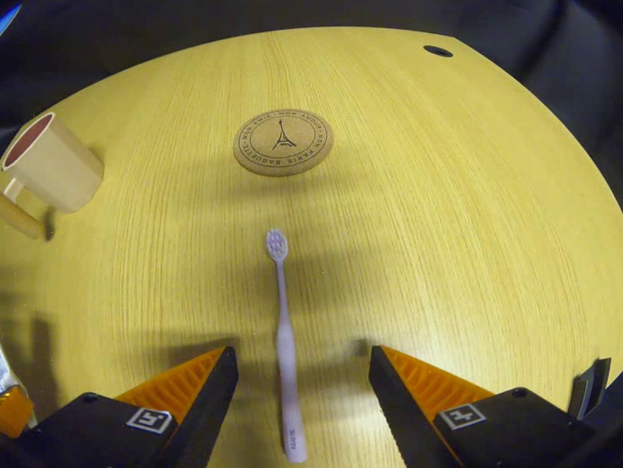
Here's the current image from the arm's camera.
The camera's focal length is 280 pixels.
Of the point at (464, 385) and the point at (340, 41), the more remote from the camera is the point at (340, 41).
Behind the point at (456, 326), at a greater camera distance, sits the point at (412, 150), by 69 mm.
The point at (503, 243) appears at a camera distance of 185 mm.
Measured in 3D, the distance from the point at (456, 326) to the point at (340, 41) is 477 mm.
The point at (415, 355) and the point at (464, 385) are 63 mm apart.
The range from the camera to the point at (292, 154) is 230 mm.
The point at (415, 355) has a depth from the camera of 154 mm.
